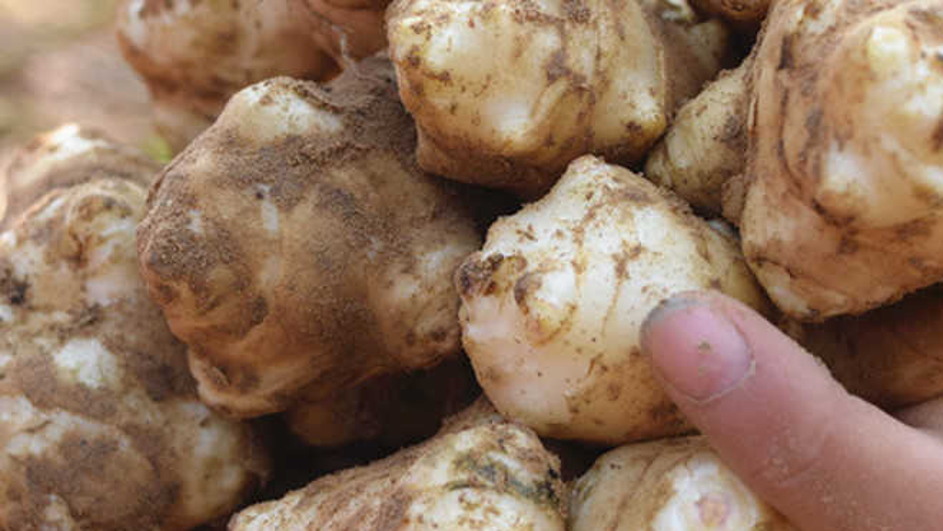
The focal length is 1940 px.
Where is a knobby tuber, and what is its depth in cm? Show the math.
Position in the image: (306, 245)
Edges: (229, 414), (384, 62)
Size in pixels = sqrt((384 - 229)**2 + (414 - 62)**2) = 385 px
Actual size ~ 5.8 cm
Depth = focal length * actual size / size in pixels = 1940 * 5.8 / 385 = 29.2 cm
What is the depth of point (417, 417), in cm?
32.1
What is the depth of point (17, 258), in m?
0.321
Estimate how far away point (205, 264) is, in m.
0.283
